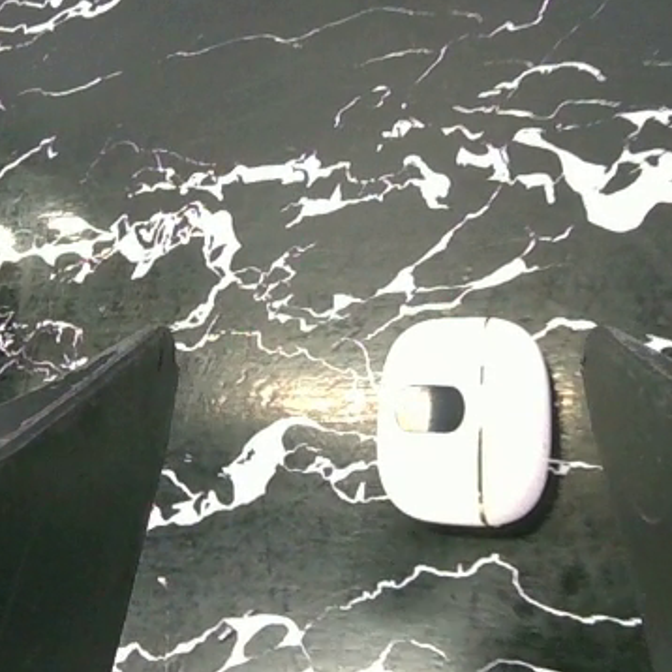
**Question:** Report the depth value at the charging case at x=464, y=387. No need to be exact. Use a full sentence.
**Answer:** The distance from the camera to the charging case at x=464, y=387 is 189 mm.

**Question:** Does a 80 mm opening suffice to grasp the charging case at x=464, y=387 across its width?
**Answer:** Yes

